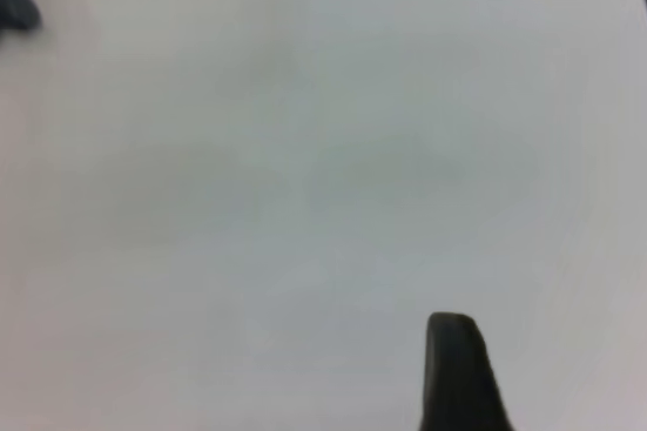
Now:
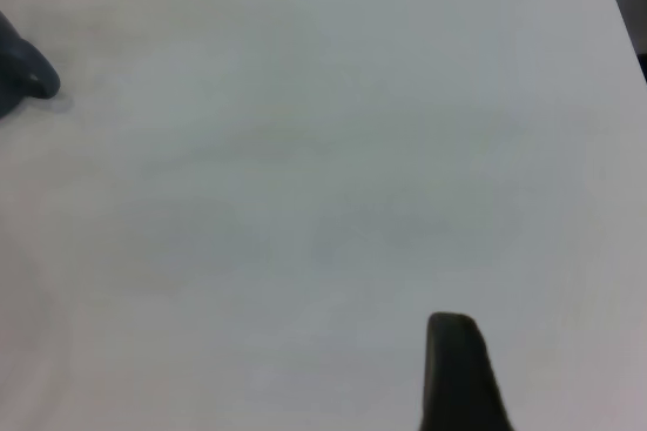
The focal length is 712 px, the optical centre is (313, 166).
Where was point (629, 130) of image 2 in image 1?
[638, 79]
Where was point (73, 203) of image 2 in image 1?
[57, 145]
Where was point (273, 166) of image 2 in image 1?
[266, 110]
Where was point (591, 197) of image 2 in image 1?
[595, 149]
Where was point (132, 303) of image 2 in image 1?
[120, 251]
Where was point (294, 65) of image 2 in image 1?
[289, 1]
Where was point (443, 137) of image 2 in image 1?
[444, 83]
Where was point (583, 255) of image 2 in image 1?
[584, 208]
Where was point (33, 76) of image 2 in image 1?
[11, 8]
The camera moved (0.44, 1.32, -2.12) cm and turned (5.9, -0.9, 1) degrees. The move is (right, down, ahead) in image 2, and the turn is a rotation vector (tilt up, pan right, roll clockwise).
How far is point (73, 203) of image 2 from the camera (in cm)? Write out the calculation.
Match in image 1: (57, 145)
Lens distortion: small
With the camera's turn undone = (57, 145) rotated by (-5.9, 0.9, -1) degrees = (69, 223)
Disparity in y = 223 - 203 = 20 px
Pixels from centre = 223 - 166 = 57 px
Depth = (focal length × move down - pixels from centre × move ahead) / disparity = (712 × 1.32 - 57 × (-2.12)) / 20 = (939.84 - (-120.84)) / 20 = 1060.68 / 20 = 53.0 cm
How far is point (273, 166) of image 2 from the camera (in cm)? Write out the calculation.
Match in image 1: (266, 110)
Lens distortion: small
With the camera's turn undone = (266, 110) rotated by (-5.9, 0.9, -1) degrees = (277, 184)
Disparity in y = 184 - 166 = 18 px
Pixels from centre = 184 - 166 = 18 px
Depth = (focal length × move down - pixels from centre × move ahead) / disparity = (712 × 1.32 - 18 × (-2.12)) / 18 = (939.84 - (-38.16)) / 18 = 978 / 18 = 54.3 cm
